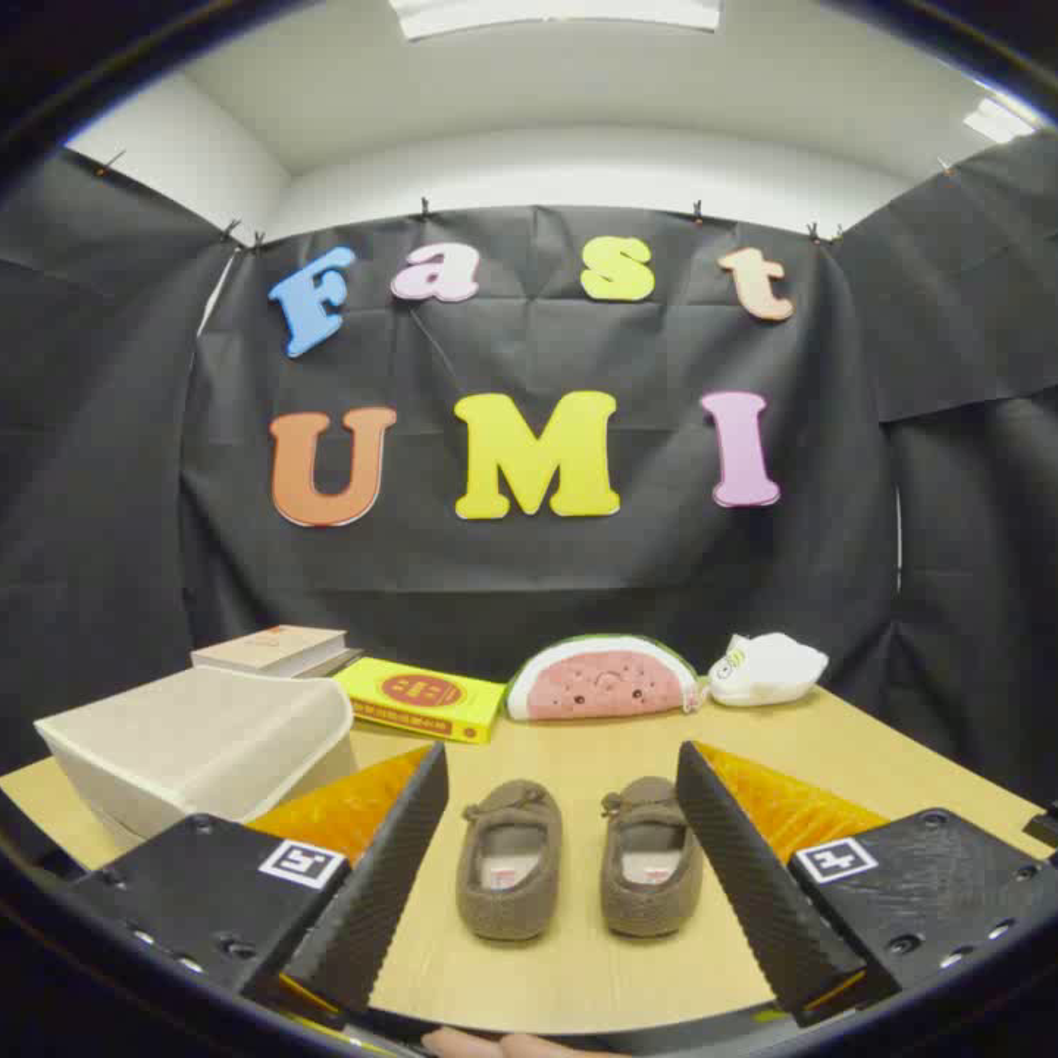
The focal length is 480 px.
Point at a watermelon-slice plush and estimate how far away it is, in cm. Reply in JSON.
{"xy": [604, 681], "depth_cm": 68.3}
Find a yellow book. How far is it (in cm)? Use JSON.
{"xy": [419, 701], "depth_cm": 63.6}
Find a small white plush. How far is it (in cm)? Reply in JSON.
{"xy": [769, 667], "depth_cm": 68.0}
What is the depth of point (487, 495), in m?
1.03
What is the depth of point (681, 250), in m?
1.09
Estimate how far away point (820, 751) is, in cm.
51.0
